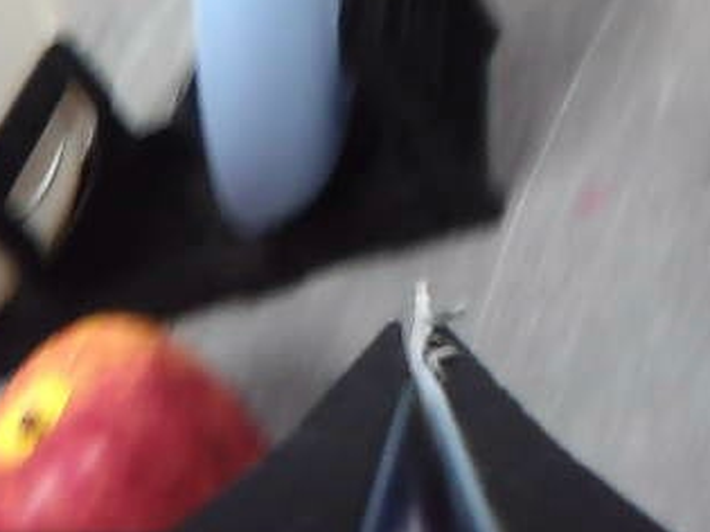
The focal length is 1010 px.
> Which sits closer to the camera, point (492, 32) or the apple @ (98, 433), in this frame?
apple @ (98, 433)
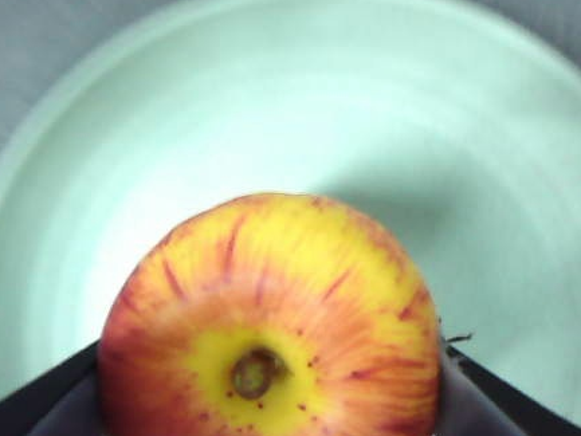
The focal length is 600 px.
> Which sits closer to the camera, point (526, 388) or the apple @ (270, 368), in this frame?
apple @ (270, 368)
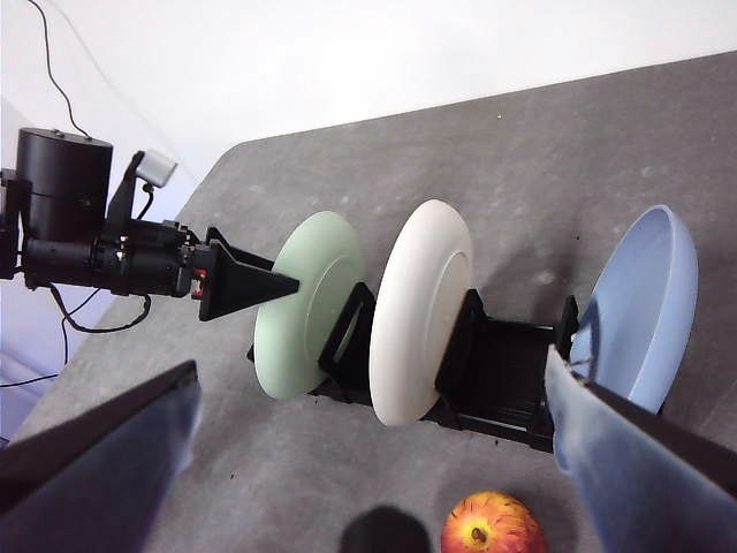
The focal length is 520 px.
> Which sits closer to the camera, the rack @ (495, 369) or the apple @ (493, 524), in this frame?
apple
